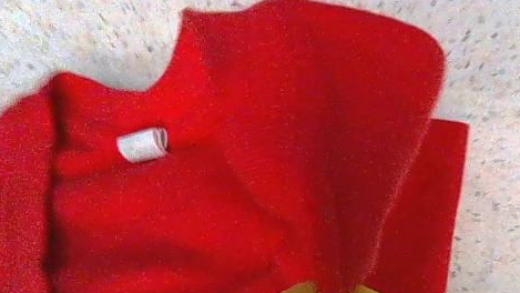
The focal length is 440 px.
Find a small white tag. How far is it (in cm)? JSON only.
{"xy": [144, 145], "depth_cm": 21.3}
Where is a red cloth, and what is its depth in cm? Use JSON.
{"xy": [65, 243], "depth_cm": 21.3}
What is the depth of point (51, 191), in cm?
22.1
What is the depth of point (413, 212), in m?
0.194
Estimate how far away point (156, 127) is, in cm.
21.9
